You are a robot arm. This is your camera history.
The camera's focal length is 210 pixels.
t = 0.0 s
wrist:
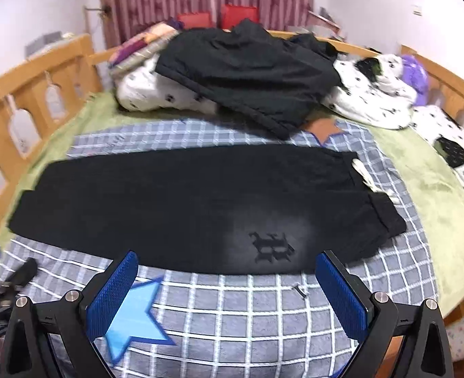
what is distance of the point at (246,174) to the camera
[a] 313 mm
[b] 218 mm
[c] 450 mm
c
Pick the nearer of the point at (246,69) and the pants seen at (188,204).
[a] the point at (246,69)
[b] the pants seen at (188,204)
b
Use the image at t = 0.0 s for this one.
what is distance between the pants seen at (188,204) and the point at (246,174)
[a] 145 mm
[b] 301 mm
a
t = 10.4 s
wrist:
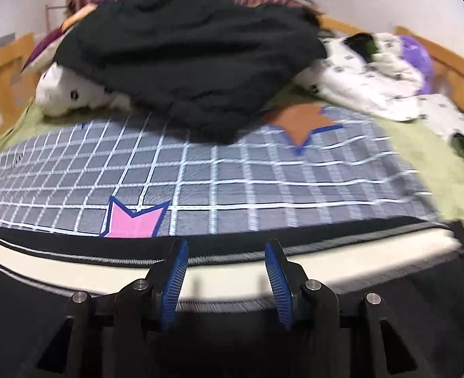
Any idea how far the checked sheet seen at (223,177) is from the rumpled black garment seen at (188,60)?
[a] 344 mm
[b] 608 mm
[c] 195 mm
c
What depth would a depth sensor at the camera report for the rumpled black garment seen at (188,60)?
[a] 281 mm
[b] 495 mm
a
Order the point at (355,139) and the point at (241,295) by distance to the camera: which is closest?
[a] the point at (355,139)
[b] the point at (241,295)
b
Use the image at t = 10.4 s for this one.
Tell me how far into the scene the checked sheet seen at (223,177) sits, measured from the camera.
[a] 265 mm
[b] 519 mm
a
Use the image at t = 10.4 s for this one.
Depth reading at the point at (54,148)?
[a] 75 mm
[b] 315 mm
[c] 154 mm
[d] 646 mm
b
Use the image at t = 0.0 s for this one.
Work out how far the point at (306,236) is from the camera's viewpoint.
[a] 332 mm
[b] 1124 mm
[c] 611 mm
a
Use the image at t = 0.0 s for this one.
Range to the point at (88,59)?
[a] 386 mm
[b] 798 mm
b
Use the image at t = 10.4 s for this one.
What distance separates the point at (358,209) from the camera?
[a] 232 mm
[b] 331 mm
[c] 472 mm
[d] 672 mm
a
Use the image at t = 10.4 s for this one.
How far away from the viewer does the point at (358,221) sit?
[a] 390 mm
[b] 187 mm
b
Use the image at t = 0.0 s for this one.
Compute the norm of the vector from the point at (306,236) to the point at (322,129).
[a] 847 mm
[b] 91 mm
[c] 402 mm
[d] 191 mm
c
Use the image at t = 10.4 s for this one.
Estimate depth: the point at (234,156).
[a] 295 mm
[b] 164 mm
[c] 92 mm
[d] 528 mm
a
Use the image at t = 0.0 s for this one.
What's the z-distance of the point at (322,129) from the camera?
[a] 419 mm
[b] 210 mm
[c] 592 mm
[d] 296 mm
c
